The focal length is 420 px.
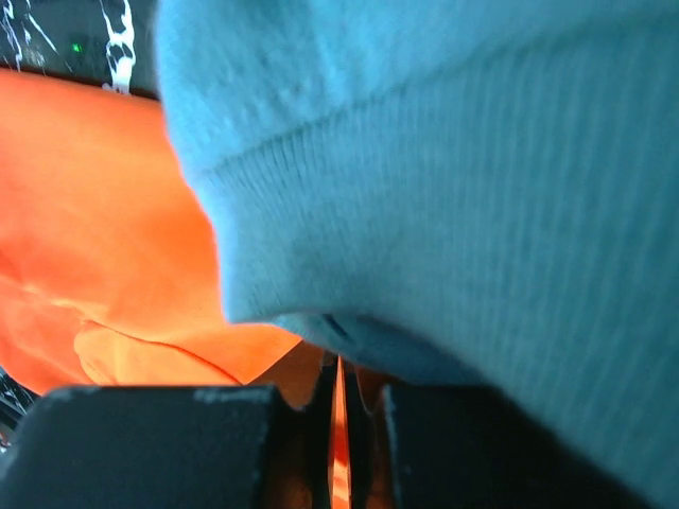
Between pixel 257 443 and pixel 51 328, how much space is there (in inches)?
15.28

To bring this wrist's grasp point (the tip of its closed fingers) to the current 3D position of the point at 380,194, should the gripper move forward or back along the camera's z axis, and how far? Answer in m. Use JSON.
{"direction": "back", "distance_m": 0.077}

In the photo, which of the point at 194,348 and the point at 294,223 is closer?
the point at 294,223

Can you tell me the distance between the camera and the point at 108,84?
0.575ft

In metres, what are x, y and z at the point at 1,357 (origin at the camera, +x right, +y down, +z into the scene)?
(-0.330, 0.095, 0.396)

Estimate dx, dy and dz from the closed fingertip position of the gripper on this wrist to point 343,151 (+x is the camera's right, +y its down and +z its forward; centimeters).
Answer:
(0.2, -3.8, -7.6)

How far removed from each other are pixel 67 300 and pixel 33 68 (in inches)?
5.71

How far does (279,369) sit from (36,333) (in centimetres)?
37.2

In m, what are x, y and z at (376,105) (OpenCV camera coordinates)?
(0.005, -0.026, 0.069)

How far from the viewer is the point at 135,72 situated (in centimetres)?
16.5

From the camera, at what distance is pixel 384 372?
0.084m

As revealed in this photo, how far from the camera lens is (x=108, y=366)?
283 mm

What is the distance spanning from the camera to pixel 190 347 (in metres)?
0.222

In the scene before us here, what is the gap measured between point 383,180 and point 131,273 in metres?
0.200

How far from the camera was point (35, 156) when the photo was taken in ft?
0.727

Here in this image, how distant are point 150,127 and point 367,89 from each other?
13.6cm

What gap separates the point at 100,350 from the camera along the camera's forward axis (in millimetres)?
284

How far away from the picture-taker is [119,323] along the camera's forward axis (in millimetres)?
246

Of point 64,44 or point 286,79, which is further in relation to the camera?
point 64,44

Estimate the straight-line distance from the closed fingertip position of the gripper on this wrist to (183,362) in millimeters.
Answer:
127

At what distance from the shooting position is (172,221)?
0.197m

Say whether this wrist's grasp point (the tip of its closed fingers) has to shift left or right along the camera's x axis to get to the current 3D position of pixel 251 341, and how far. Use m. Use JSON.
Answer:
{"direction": "left", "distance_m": 0.043}

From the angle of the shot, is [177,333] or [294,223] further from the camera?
[177,333]

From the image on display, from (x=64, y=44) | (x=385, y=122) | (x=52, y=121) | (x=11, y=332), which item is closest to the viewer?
(x=385, y=122)

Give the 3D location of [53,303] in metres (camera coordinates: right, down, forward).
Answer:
(-0.220, 0.034, 0.311)

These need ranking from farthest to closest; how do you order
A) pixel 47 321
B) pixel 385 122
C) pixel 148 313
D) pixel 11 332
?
pixel 11 332
pixel 47 321
pixel 148 313
pixel 385 122

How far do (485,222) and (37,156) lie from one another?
250 millimetres
